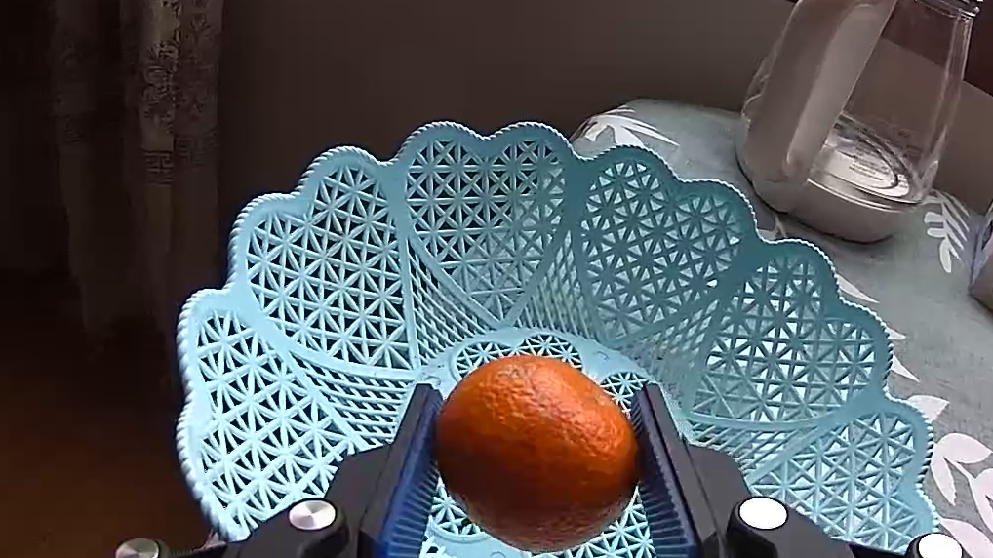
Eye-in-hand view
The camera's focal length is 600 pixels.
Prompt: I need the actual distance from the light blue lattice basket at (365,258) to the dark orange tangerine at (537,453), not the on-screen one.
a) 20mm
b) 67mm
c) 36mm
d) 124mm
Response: d

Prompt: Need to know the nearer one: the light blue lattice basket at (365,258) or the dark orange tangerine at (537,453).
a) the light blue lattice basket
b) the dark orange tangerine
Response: b

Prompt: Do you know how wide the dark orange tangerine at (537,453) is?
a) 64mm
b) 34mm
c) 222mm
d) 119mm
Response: b

